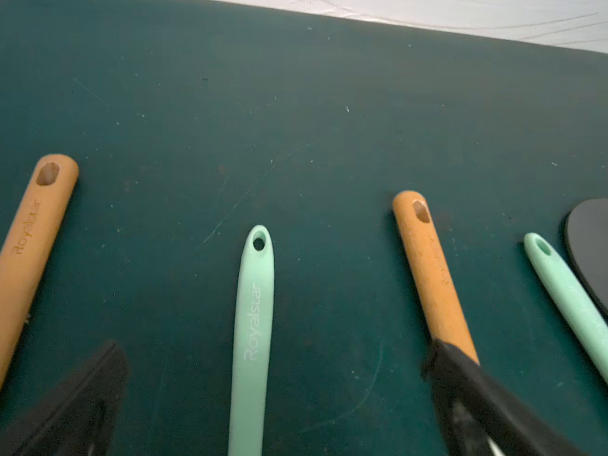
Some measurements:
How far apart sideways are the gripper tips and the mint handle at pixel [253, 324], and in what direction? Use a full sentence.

Lining my fingers up with the mint handle at pixel [253, 324] takes a sideways move of 1.2 cm to the left.

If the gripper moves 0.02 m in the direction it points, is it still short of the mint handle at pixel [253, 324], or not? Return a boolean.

true

